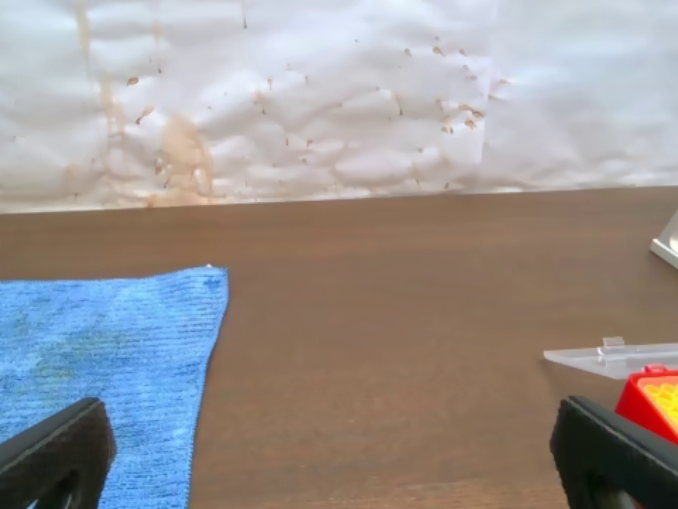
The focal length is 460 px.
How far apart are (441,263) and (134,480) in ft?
1.106

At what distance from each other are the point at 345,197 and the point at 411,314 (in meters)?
0.264

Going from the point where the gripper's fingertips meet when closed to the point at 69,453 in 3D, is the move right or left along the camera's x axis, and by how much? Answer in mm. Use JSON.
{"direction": "left", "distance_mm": 47}

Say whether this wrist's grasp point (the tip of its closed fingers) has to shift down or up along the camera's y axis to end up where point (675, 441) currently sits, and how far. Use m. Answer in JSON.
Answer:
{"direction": "down", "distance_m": 0.055}

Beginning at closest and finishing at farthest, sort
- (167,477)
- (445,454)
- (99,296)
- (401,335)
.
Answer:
(167,477)
(445,454)
(401,335)
(99,296)

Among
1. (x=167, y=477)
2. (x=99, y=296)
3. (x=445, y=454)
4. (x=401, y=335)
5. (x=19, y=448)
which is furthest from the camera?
(x=99, y=296)

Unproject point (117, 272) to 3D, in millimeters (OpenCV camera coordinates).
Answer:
(-227, 18, 462)

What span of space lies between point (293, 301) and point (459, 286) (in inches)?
6.33

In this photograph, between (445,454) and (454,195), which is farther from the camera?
(454,195)

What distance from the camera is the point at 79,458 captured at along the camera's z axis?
0.087 metres

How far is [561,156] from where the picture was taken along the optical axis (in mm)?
638

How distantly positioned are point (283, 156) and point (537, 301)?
351 mm

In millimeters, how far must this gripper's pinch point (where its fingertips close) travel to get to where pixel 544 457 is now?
245

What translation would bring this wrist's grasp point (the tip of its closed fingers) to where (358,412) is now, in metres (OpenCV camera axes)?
(0.016, 0.071, 0.216)

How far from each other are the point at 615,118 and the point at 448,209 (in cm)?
26.3

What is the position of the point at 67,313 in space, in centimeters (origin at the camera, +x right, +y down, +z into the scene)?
(-24.1, 5.2, 39.6)

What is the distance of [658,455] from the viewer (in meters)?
0.069

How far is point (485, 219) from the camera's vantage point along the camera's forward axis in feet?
1.876

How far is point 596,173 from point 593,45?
0.558 ft

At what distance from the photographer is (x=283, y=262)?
0.481m

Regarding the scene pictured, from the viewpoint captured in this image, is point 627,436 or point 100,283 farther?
point 100,283

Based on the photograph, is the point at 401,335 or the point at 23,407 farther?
the point at 401,335

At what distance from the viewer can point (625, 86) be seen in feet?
1.986

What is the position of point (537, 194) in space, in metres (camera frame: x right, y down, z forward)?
(0.273, -0.083, 0.640)

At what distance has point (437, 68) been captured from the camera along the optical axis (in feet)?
1.863

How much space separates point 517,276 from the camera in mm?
462

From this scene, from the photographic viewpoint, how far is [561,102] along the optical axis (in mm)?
604
